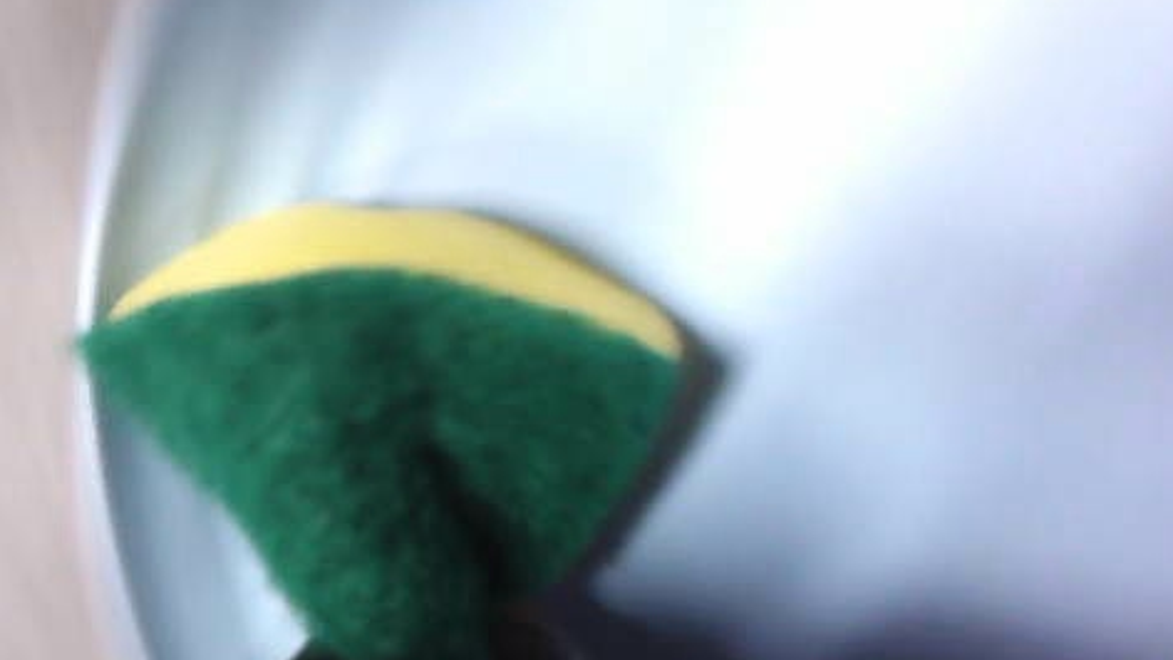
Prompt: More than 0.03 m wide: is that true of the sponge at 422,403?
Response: yes

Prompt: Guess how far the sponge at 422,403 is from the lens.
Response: It's 4.5 in away.

